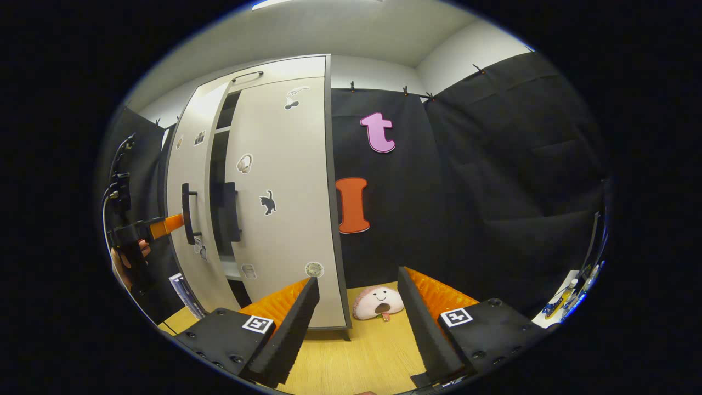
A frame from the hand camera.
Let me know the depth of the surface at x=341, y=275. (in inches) ~15.3 in
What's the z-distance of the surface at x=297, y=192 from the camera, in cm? ~36.9 cm
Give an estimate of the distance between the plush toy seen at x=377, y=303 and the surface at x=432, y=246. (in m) ~0.605 m
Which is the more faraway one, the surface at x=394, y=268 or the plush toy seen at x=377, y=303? the surface at x=394, y=268
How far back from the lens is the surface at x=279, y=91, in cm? ~36.1 cm
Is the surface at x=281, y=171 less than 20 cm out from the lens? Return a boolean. false
